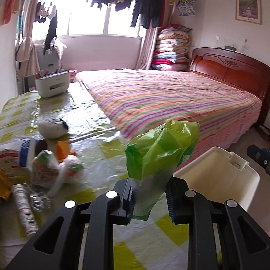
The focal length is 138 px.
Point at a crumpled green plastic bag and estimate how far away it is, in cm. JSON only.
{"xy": [161, 151], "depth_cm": 8.1}
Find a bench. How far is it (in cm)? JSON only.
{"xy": [96, 138], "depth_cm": 34.3}
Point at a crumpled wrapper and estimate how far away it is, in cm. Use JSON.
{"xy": [45, 169], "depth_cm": 17.4}
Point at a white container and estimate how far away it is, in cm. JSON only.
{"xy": [52, 85], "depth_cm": 54.5}
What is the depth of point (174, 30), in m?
2.12
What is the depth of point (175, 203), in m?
0.07
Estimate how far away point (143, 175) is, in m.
0.08
